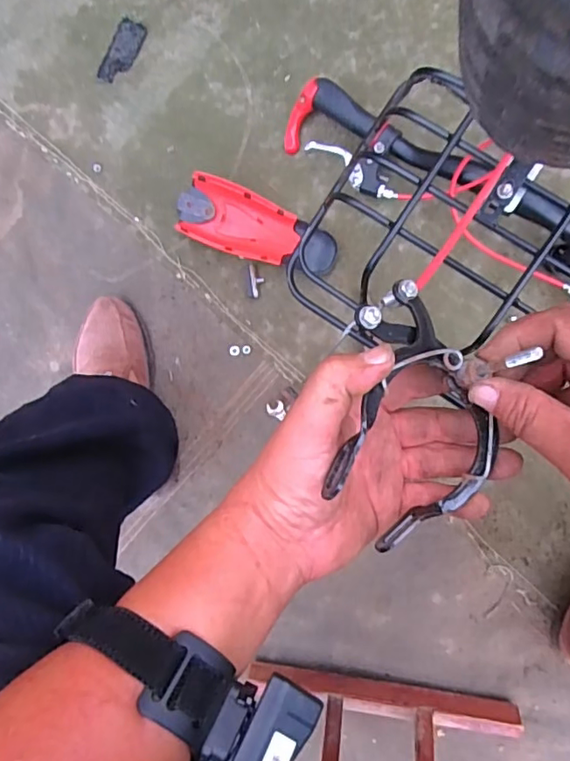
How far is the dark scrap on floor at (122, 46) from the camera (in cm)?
71.1
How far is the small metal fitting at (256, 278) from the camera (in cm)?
69.2
